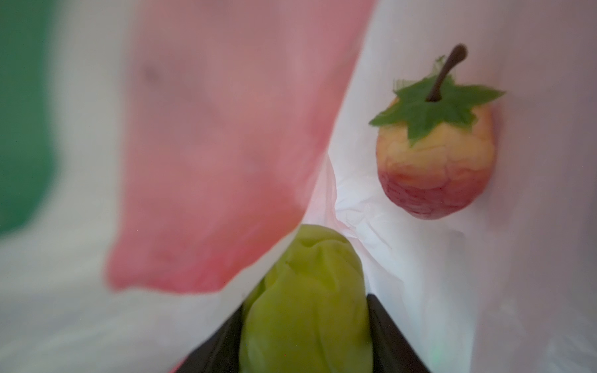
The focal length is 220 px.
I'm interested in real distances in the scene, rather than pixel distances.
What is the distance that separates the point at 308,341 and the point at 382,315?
1.09 inches

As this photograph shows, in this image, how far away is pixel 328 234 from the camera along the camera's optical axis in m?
0.10

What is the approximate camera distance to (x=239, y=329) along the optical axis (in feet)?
0.28

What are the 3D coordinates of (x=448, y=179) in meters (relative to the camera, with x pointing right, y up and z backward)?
(0.061, 0.003, -0.090)

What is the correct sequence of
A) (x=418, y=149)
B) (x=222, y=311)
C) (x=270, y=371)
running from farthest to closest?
1. (x=222, y=311)
2. (x=418, y=149)
3. (x=270, y=371)

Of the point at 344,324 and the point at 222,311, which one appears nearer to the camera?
the point at 344,324

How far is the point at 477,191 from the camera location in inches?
3.67

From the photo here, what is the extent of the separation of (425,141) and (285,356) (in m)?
0.10

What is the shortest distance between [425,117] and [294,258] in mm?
81

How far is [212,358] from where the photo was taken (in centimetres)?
6.5

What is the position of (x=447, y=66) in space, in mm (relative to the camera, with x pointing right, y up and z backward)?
(61, 46, -88)

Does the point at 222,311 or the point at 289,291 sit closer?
the point at 289,291

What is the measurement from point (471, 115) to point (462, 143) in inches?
0.48

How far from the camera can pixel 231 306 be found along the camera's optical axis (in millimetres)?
147

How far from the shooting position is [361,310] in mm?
86

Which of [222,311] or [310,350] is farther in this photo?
[222,311]

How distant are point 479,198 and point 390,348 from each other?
3.26 inches

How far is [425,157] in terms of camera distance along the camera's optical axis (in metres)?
0.10

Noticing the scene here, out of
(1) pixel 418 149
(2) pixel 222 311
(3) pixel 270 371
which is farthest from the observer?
(2) pixel 222 311

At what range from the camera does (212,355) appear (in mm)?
65

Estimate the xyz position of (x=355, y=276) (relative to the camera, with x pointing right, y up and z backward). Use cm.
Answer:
(2.4, -3.4, -9.1)

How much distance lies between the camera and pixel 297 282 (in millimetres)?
85
